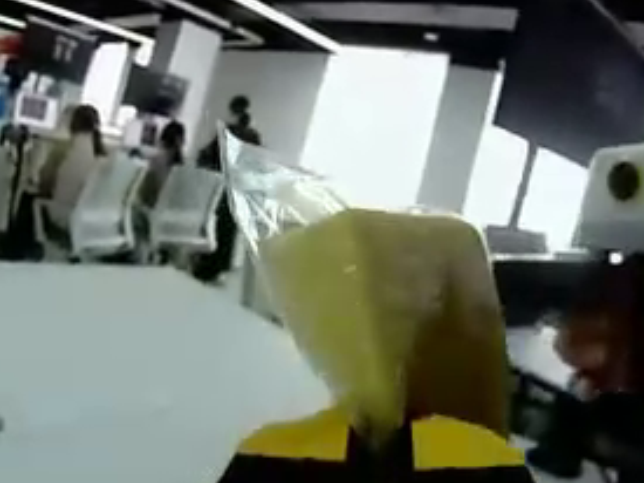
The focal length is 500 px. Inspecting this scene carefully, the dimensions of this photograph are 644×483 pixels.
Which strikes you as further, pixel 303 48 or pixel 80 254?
pixel 303 48

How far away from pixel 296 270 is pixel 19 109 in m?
3.25

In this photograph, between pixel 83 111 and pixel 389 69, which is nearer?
pixel 83 111

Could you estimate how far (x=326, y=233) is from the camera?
115 mm

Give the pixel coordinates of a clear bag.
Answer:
(392, 320)

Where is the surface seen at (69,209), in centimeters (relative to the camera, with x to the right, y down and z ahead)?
(-129.7, -11.9, 230.1)

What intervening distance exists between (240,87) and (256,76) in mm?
243

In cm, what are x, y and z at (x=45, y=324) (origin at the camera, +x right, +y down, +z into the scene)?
(-44.8, 14.7, 70.8)

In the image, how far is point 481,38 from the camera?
3.67 meters

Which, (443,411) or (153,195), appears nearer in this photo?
(443,411)

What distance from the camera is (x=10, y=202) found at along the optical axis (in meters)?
2.61

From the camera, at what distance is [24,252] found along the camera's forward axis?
8.042 feet

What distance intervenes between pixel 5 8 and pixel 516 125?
6.28 metres

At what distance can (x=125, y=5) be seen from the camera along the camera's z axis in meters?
5.02

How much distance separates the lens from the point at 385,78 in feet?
14.38

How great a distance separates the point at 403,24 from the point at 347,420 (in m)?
4.29

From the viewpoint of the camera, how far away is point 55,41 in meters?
2.66

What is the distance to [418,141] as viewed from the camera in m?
4.19
